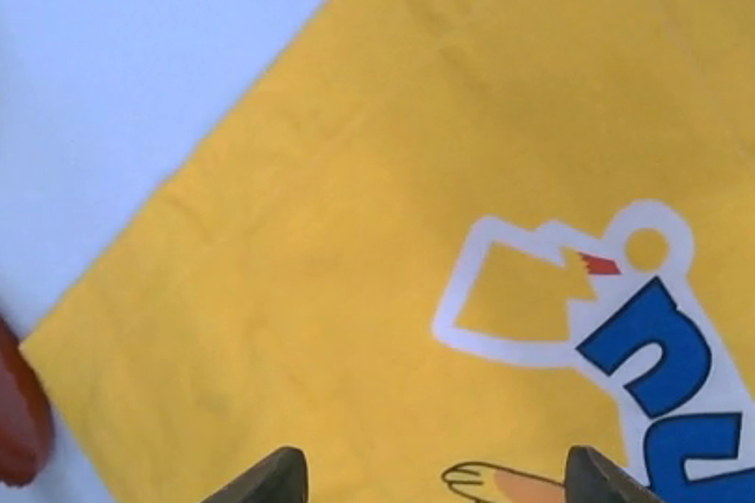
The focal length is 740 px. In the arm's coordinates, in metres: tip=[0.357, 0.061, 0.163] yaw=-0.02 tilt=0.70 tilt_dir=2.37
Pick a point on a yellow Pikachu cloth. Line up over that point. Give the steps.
Yellow Pikachu cloth: at (615, 174)
Spot straight below the gripper: (650, 271)
Error right in the image ≈ -0.016 m
Error up in the image ≈ 0.033 m
Image right, in the arm's axes = (cos(yaw), sin(yaw)) = (cos(-0.02), sin(-0.02)) = (1.000, -0.020)
Image up, in the arm's axes = (-sin(yaw), cos(yaw)) = (0.020, 1.000)
Move = error right · image right + error up · image up = -0.016 · (1.000, -0.020) + 0.033 · (0.020, 1.000) = (-0.015, 0.033) m
New position = tip + move = (0.357, 0.061) + (-0.015, 0.033) = (0.342, 0.094) m
Length of the move = √((-0.015)² + 0.033²) = 0.036 m
Lined up before moving (within 0.02 m)? 0.036 ≥ 0.02, so no
